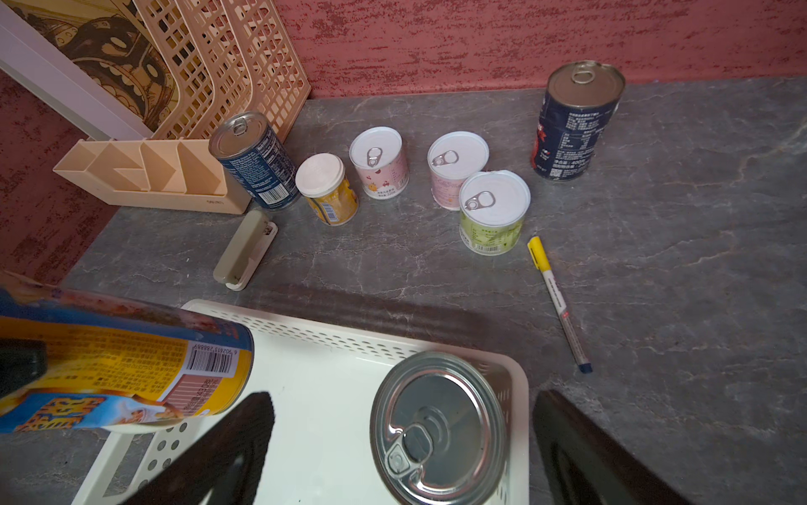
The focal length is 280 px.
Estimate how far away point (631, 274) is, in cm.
30.5
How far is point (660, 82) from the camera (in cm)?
42.3
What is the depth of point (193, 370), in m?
0.17
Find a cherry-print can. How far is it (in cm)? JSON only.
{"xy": [378, 161], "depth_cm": 38.0}
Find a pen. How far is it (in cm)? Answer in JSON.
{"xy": [559, 301], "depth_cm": 29.7}
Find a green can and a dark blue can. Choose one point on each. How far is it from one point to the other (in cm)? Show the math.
Green can: pixel (493, 209), depth ≈ 30.9 cm
Dark blue can: pixel (253, 161), depth ≈ 37.8 cm
Gap across the image ≈ 30.5 cm
Depth gap = 37.8 - 30.9 = 6.9 cm
Distance = √(gap across the image² + depth gap²) = √(30.5² + 6.9²) = 31.3 cm
